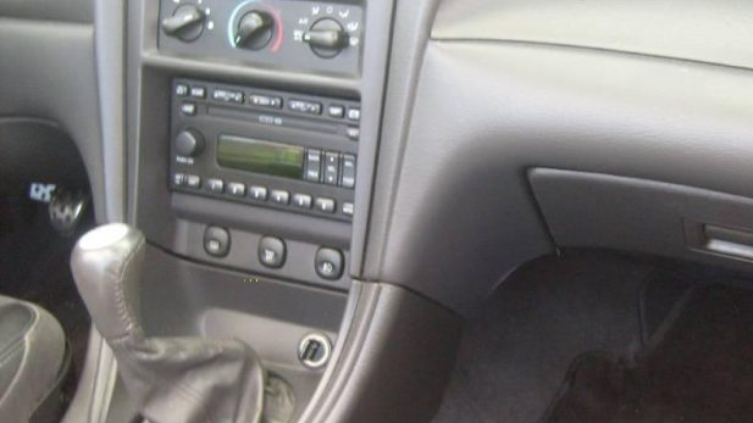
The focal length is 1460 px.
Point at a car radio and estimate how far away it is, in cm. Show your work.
Location: (265, 146)
Edge pixels: (172, 124), (355, 168)
Apparent size = √((355 - 172)² + (168 - 124)²) = 188 px
Actual size ≈ 18.6 cm
Distance = focal length · actual size / apparent size = 1460 · 18.6 / 188 = 144.4 cm
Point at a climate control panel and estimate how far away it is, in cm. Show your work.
Location: (263, 31)
Edge pixels: (160, 18), (360, 40)
Apparent size = √((360 - 160)² + (40 - 18)²) = 201 px
Actual size ≈ 19.4 cm
Distance = focal length · actual size / apparent size = 1460 · 19.4 / 201 = 140.9 cm
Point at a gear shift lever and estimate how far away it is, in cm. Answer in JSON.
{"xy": [169, 369], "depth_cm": 131.5}
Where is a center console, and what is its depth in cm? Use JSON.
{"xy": [254, 127], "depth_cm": 144.8}
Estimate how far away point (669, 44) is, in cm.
127.7
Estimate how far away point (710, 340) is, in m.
1.772
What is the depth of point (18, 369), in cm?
134.8
